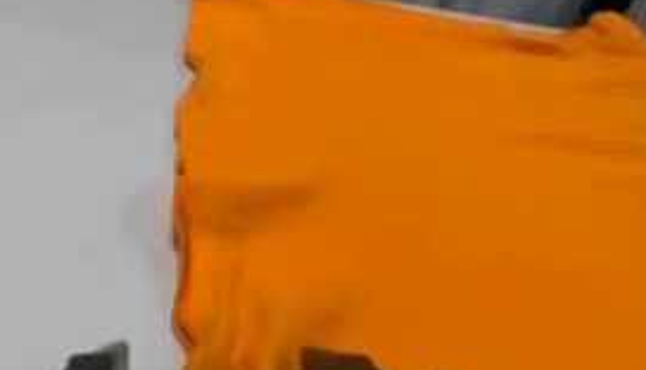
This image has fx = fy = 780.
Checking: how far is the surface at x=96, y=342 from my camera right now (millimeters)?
Maybe 229 millimeters.

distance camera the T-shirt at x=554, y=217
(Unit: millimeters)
The camera is 371 millimeters from the T-shirt at x=554, y=217.

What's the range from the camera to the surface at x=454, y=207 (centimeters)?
I'd estimate 35.8 centimeters.

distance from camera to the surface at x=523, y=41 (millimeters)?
It's 604 millimeters away.

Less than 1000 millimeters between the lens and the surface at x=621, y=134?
yes

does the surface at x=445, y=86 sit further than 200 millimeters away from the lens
yes

